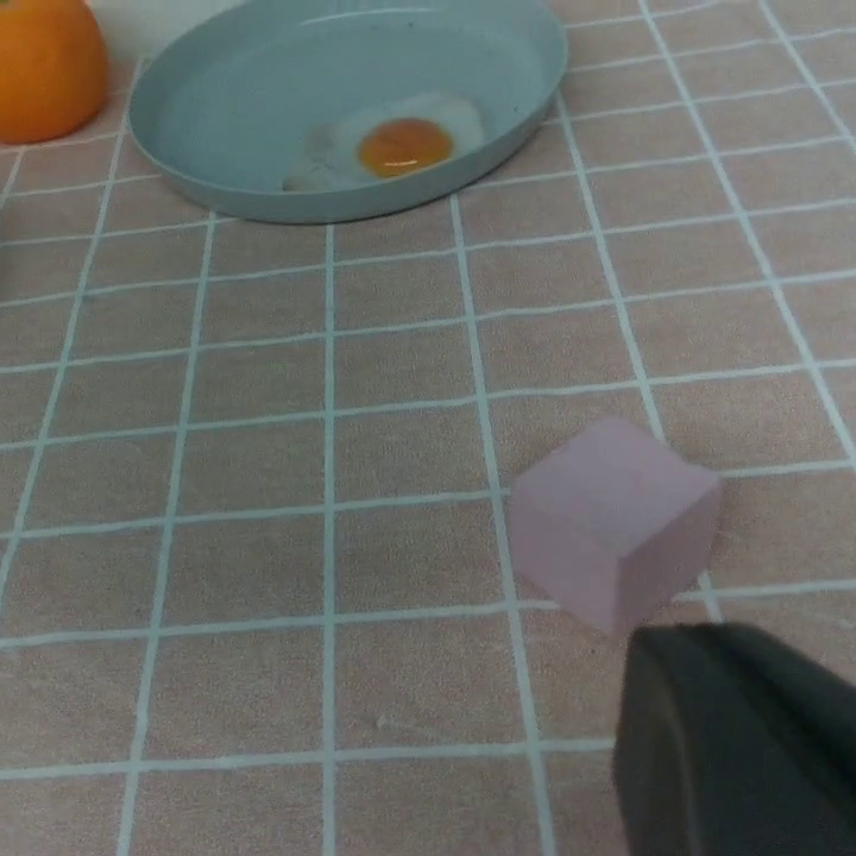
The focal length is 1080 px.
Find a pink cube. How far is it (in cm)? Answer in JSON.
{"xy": [609, 518], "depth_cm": 24.6}
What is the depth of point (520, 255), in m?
0.382
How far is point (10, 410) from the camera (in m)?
0.370
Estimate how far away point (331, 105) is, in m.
0.472
